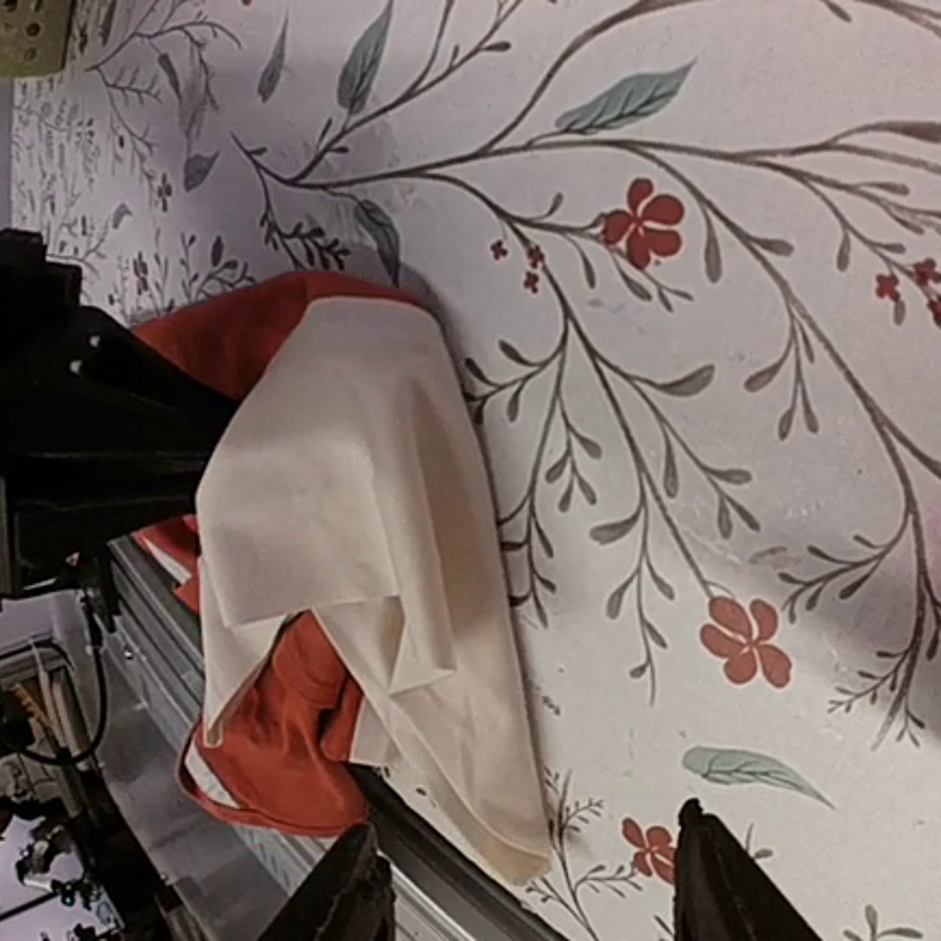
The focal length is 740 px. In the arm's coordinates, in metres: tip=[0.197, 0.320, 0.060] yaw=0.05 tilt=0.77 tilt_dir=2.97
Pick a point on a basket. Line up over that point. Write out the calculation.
Basket: at (1, 18)
Spot straight below the gripper: (722, 695)
Error right in the image ≈ -0.378 m
Error up in the image ≈ 0.241 m
Image right, in the arm's axes = (cos(yaw), sin(yaw)) = (cos(0.05), sin(0.05)) = (0.999, 0.050)
Image up, in the arm's axes = (-sin(yaw), cos(yaw)) = (-0.050, 0.999)
Move = error right × image right + error up × image up = -0.378 × (0.999, 0.050) + 0.241 × (-0.050, 0.999) = (-0.390, 0.222) m
Target = tip + move = (0.197, 0.320) + (-0.390, 0.222) = (-0.193, 0.542) m
Length of the move = √((-0.390)² + 0.222²) = 0.449 m
Lined up already (within 0.02 m)? 0.449 ≥ 0.02, so no
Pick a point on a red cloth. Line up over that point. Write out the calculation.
Red cloth: at (280, 759)
Spot straight below the gripper: (722, 695)
Error right in the image ≈ -0.134 m
Error up in the image ≈ -0.071 m
Image right, in the arm's axes = (cos(yaw), sin(yaw)) = (cos(0.05), sin(0.05)) = (0.999, 0.050)
Image up, in the arm's axes = (-sin(yaw), cos(yaw)) = (-0.050, 0.999)
Move = error right × image right + error up × image up = -0.134 × (0.999, 0.050) + (-0.071) × (-0.050, 0.999) = (-0.130, -0.078) m
Target = tip + move = (0.197, 0.320) + (-0.130, -0.078) = (0.067, 0.242) m
Length of the move = √((-0.130)² + (-0.078)²) = 0.152 m
Lined up already (within 0.02 m)? 0.152 ≥ 0.02, so no
